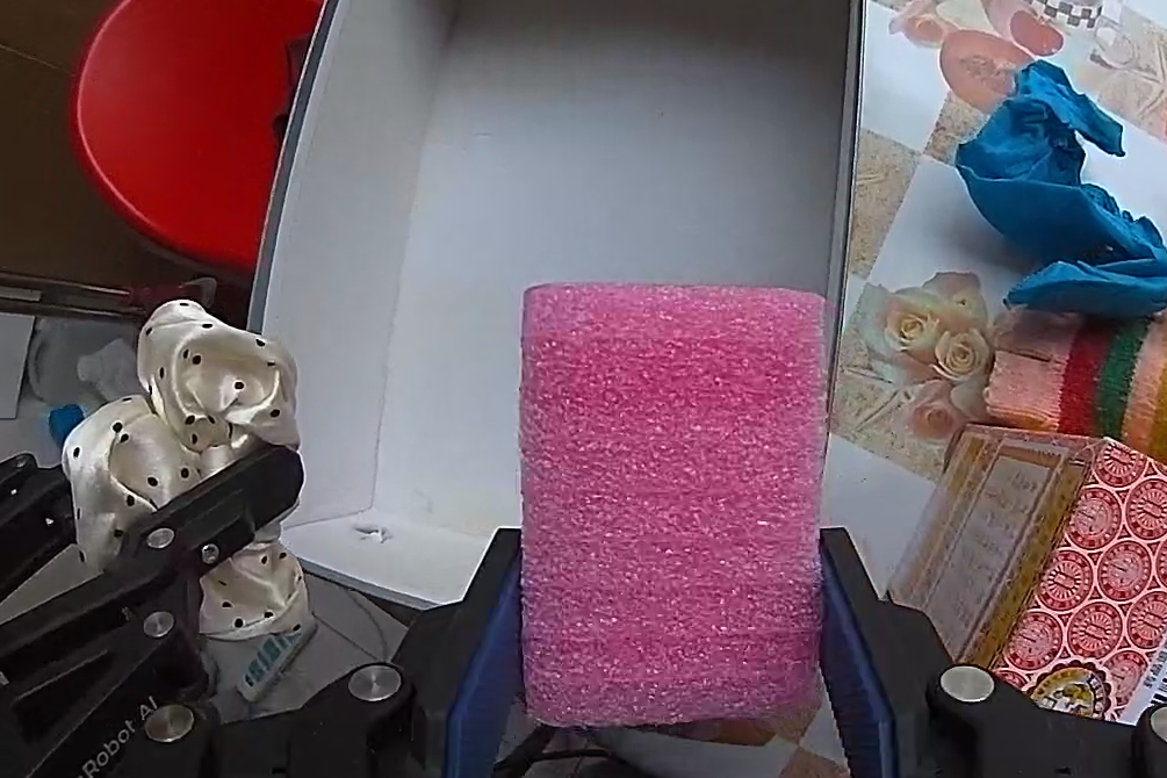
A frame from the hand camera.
Question: Is the pink sponge located at (674,409) supposed to come closer to the camera or go farther from the camera to get to the large white box located at (583,58)?
[1] closer
[2] farther
Answer: 2

Question: In the picture, would the blue cloth located at (1113,267) be moved right or left to get to the pink sponge located at (674,409)?
[1] left
[2] right
Answer: 1

Question: When the blue cloth located at (1113,267) is moved to the large white box located at (583,58), does it go right or left in the photo?
[1] left
[2] right
Answer: 1

Question: Relative to where the blue cloth located at (1113,267) is, is the pink sponge located at (674,409) farther from the lens or closer to it?
[1] closer
[2] farther
Answer: 1

Question: Check this for me: is the pink sponge located at (674,409) narrower than 9.1 centimeters?
[1] Yes
[2] No
Answer: 1

